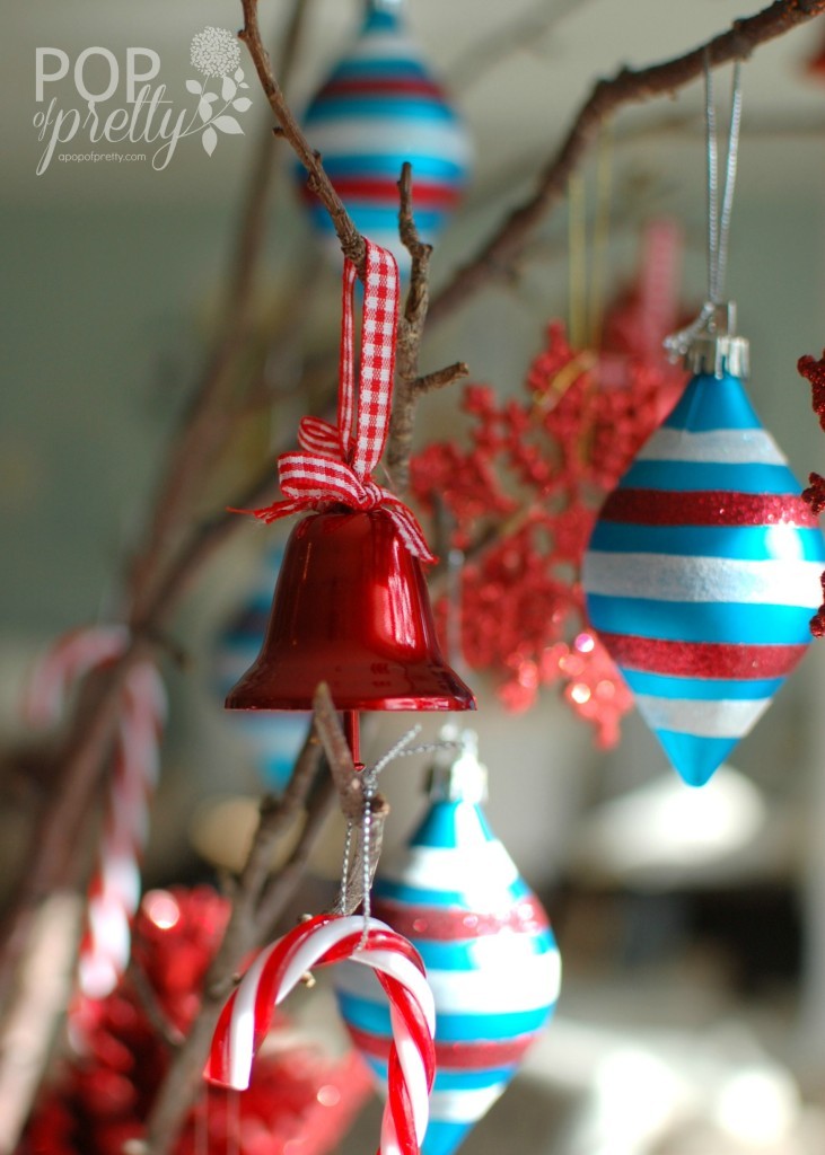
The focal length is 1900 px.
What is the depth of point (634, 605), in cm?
42.6
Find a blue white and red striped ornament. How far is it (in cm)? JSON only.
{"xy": [704, 570], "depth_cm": 41.6}
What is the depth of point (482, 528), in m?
0.518
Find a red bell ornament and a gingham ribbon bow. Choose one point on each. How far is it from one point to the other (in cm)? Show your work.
Red bell ornament: at (351, 550), depth ≈ 39.7 cm
Gingham ribbon bow: at (360, 432), depth ≈ 39.2 cm
Offset across the image ≈ 2.5 cm
Depth offset = 39.7 − 39.2 = 0.5 cm
Total distance = √(offset across the image² + depth offset²) = √(2.5² + 0.5²) = 2.5 cm
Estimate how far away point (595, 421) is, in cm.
50.9
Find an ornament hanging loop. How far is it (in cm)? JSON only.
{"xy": [716, 310], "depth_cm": 44.5}
